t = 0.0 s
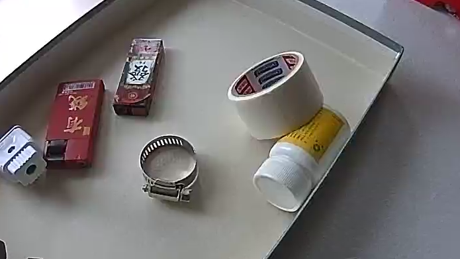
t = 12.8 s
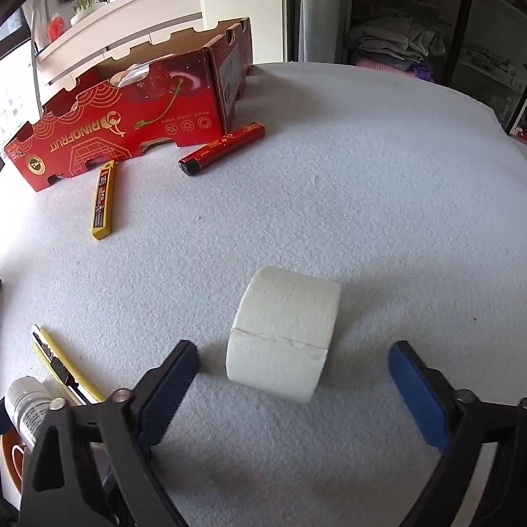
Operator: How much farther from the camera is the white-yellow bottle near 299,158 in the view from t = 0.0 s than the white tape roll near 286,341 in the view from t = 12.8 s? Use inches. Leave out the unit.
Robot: 5.7
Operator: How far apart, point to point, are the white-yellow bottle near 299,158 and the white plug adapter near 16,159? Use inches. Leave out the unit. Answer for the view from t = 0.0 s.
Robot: 6.5
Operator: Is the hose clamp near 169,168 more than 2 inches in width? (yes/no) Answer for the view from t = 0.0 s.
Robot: No
